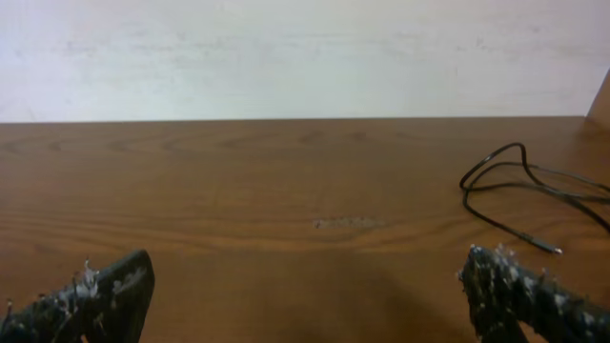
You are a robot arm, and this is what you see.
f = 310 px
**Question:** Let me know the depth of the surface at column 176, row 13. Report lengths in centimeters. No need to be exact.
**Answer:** 53 centimeters

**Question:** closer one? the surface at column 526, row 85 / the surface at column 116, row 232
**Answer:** The surface at column 116, row 232

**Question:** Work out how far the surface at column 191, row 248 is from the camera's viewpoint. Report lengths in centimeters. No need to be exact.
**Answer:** 33 centimeters

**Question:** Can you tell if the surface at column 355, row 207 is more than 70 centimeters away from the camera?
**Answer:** No

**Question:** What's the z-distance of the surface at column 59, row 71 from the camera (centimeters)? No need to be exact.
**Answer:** 58 centimeters

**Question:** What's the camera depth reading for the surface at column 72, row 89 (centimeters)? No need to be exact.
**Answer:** 60 centimeters

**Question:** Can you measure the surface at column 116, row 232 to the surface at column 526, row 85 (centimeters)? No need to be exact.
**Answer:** 72 centimeters

